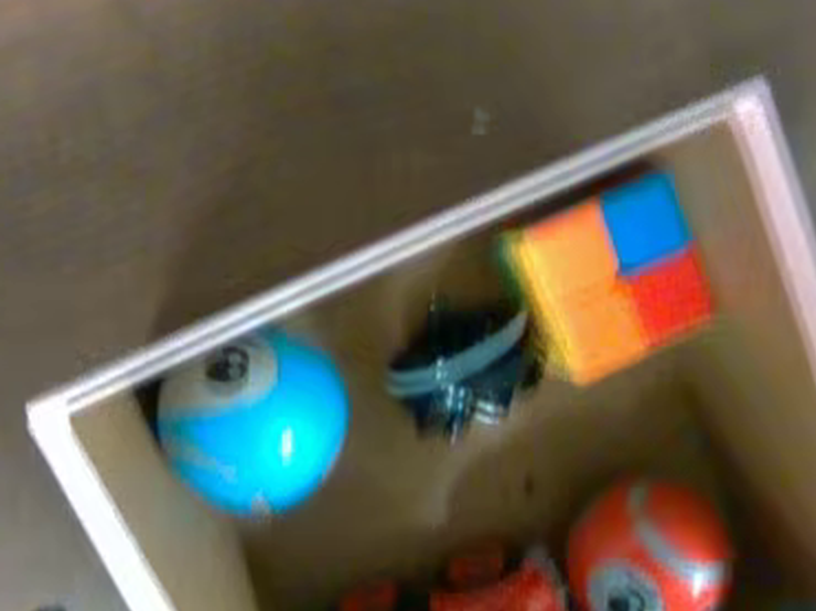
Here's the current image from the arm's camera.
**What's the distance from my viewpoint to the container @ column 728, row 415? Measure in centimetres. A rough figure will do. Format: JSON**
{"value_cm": 26}

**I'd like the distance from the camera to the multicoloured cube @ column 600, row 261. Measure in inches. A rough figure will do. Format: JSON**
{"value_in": 9}

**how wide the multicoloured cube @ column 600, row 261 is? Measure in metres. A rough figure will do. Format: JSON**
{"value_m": 0.05}

